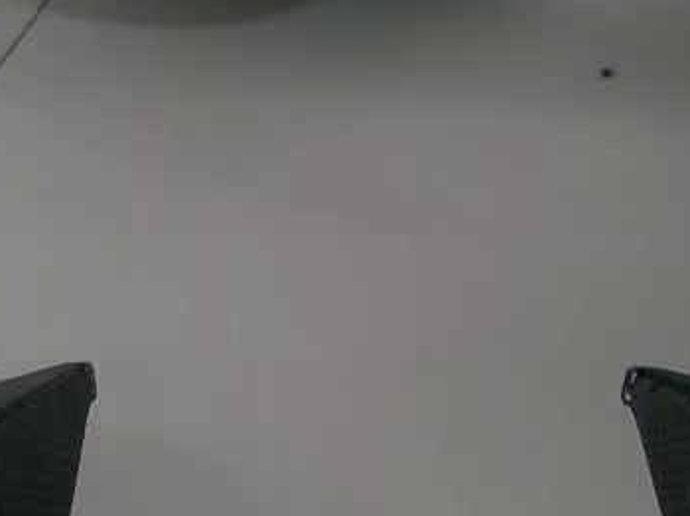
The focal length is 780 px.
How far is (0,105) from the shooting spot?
0.35 metres

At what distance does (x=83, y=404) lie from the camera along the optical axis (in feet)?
0.30

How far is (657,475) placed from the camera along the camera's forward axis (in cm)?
9.6

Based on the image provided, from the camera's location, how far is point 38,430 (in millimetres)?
78

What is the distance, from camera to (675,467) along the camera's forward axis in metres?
0.09

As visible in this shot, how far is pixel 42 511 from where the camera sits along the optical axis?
78 mm

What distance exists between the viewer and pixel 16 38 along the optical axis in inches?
14.79

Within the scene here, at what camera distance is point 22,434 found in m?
0.07
